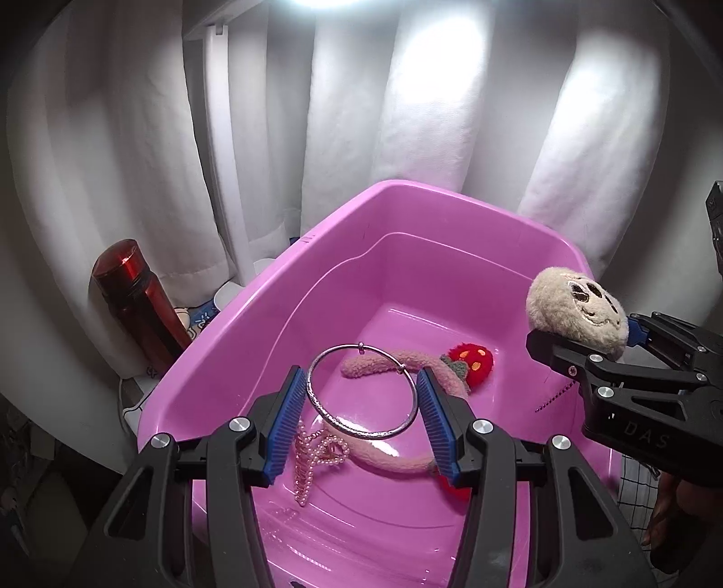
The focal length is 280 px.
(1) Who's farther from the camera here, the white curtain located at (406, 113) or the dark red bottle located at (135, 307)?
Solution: the white curtain
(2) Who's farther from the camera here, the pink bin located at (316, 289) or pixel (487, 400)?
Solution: pixel (487, 400)
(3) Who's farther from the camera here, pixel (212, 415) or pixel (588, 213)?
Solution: pixel (588, 213)
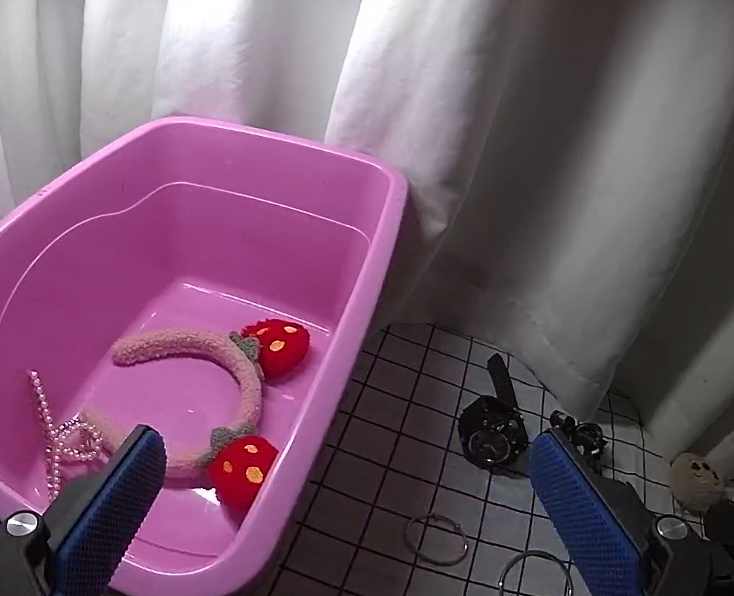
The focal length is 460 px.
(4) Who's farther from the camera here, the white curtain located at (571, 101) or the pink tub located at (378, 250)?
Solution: the white curtain
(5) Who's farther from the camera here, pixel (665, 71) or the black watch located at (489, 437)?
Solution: the black watch located at (489, 437)
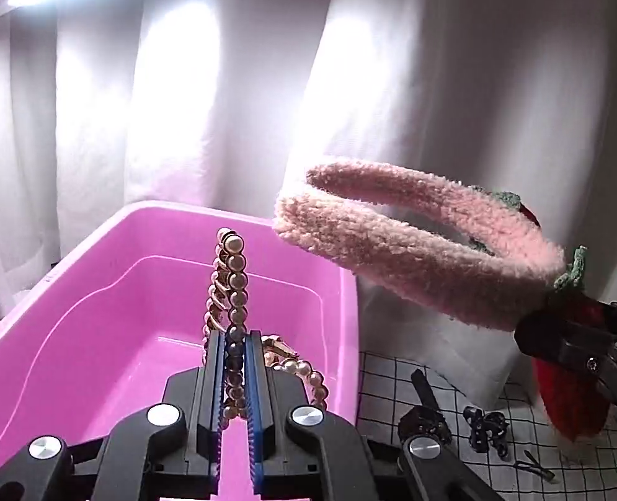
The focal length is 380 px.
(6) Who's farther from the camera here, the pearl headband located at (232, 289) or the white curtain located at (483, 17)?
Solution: the white curtain
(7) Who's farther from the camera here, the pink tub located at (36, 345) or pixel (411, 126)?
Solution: pixel (411, 126)
